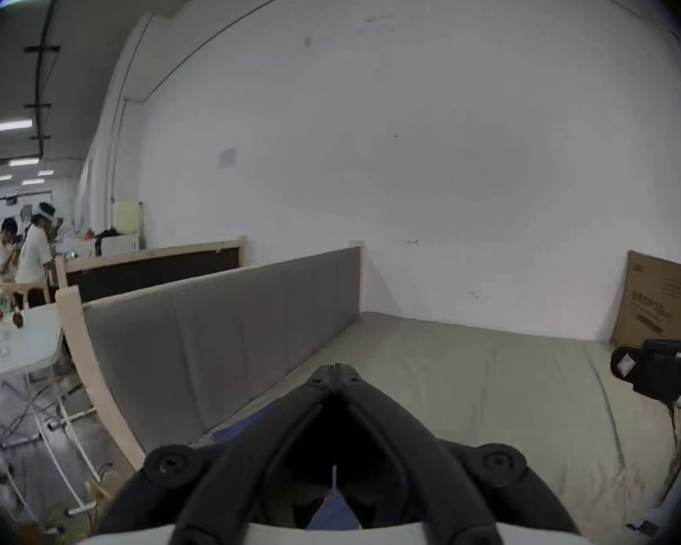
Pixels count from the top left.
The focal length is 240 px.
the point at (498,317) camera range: 1002 millimetres
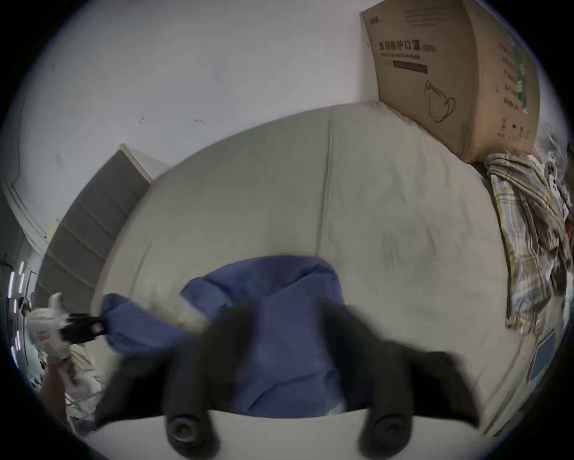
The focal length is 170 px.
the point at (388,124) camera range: 419 millimetres
